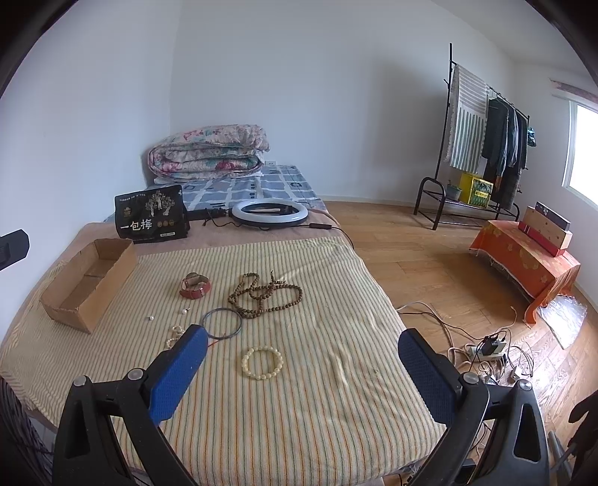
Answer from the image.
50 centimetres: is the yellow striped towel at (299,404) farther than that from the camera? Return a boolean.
False

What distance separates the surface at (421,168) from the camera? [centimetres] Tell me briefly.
190 centimetres or so.

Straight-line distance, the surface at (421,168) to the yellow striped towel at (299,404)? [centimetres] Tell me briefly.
Close to 229 centimetres.

